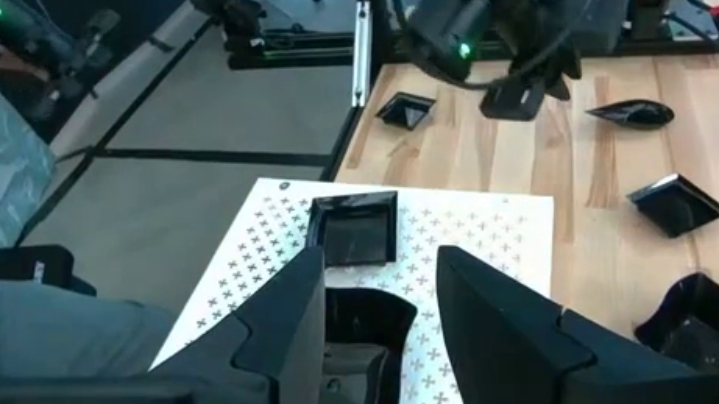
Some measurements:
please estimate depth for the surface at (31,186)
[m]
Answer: 2.3 meters
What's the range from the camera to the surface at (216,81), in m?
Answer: 2.7 meters
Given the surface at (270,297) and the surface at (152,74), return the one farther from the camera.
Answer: The surface at (152,74)
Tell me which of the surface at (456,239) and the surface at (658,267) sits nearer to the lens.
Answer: The surface at (456,239)
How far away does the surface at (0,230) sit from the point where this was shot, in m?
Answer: 2.1 meters
